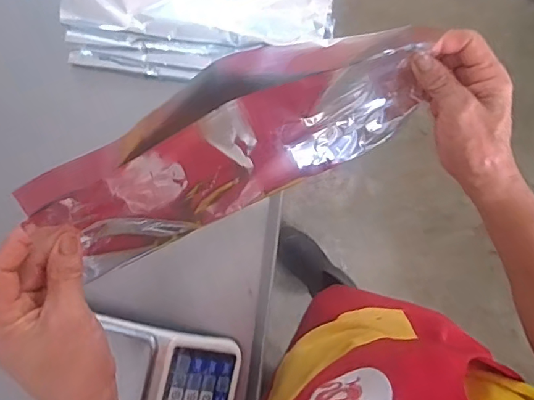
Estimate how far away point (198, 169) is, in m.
0.398
